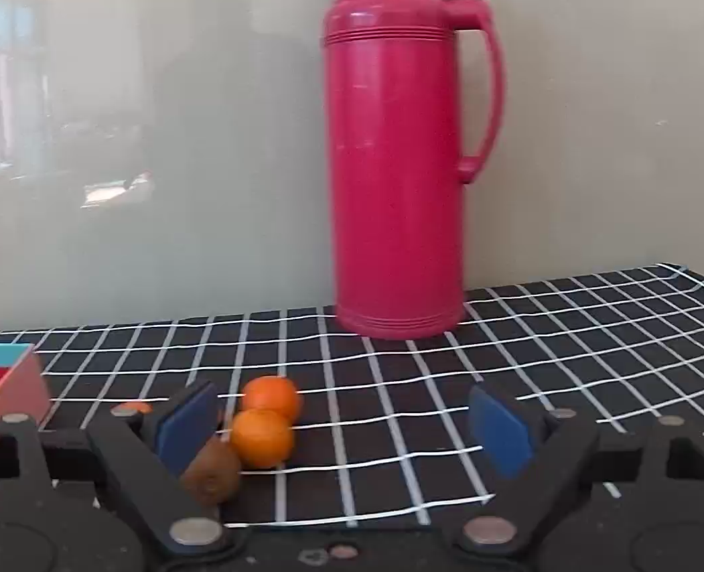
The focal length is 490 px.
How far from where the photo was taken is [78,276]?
52.9 cm

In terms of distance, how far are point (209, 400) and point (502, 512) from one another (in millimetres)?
86

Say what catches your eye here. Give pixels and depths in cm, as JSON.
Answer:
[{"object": "tall pink thermos", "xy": [397, 137], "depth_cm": 41.2}, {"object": "kiwi", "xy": [213, 470], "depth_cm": 24.8}]

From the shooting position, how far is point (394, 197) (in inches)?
16.96

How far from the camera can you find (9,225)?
0.50m

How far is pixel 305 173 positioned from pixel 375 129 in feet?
0.44

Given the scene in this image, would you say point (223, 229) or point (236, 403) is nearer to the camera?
point (236, 403)

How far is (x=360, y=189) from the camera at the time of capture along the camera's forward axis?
439 mm

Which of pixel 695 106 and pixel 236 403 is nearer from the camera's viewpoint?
pixel 236 403

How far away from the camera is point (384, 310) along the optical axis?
1.504 feet

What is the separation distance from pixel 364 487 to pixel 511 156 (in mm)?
418

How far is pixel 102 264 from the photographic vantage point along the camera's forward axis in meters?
0.53

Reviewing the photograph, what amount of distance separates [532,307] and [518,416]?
435 mm

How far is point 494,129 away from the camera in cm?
41.2

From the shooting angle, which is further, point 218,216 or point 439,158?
point 218,216

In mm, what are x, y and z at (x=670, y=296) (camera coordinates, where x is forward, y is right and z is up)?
(499, 372, -15)

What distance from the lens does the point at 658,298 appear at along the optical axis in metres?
0.50

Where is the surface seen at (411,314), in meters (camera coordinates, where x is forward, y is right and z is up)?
(0.456, 0.054, -0.026)
